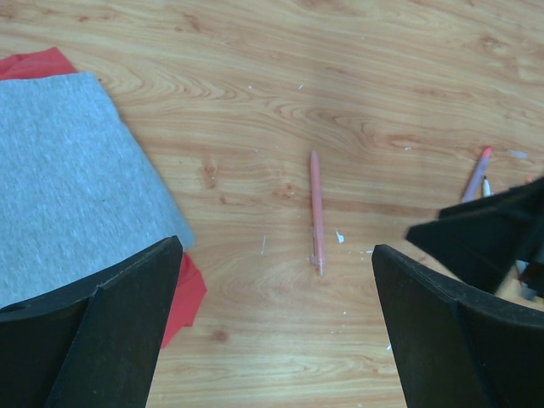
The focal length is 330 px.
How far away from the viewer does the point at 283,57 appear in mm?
410

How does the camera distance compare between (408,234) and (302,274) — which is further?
(302,274)

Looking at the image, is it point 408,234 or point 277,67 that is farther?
point 277,67

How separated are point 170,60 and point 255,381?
0.358 m

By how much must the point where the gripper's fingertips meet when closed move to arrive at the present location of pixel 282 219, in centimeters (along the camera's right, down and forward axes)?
(0.7, -0.4, 22.9)

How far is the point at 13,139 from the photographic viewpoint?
0.273m

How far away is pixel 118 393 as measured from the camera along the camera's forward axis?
9.5cm

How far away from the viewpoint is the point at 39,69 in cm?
31.3

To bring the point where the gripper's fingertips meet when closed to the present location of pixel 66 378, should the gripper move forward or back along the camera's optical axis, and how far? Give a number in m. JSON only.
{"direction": "back", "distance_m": 0.077}

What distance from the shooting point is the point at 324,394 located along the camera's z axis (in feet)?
1.184

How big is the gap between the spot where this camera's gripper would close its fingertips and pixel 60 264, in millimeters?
215

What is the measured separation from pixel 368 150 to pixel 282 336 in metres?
0.249

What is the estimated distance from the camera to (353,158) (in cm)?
41.6

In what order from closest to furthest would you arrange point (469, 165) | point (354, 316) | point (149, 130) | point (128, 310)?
point (128, 310) → point (149, 130) → point (354, 316) → point (469, 165)

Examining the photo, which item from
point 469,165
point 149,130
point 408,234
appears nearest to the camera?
point 408,234

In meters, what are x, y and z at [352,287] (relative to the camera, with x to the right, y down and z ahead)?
(0.088, 0.095, 0.390)

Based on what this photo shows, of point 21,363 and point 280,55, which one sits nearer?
point 21,363

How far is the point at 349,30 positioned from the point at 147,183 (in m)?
0.337

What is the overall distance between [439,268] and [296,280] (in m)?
0.199

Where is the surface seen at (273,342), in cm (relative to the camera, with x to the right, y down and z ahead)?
(-0.4, 14.5, 35.4)

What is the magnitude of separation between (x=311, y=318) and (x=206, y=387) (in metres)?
0.129

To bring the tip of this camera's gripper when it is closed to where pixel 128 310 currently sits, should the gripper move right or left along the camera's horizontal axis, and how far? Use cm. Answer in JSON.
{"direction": "left", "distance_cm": 4.5}

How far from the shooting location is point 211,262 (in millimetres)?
348

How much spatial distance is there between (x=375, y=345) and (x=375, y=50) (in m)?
0.383

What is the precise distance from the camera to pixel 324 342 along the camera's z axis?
0.370 metres

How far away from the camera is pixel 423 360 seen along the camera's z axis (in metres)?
0.096

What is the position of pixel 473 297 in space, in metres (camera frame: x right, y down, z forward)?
(0.051, 0.023, 0.085)
